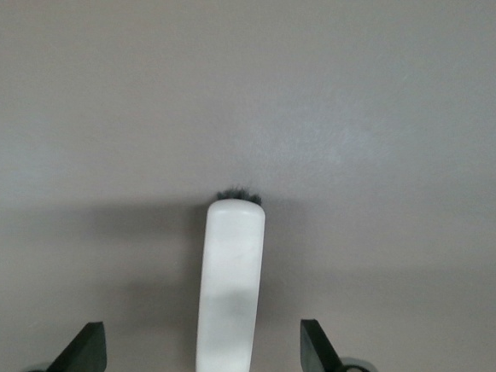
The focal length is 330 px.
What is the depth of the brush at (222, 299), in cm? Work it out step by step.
Real span ≈ 3.8 cm
Edge pixels: (200, 297), (257, 302)
Span in pixels = √((257 − 200)² + (302 − 297)²) = 57 px
Depth = focal length × real span / span in pixels = 330 × 3.8 / 57 = 22.0 cm
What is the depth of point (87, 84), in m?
0.26
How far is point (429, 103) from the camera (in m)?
0.25
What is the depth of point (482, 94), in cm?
24.7
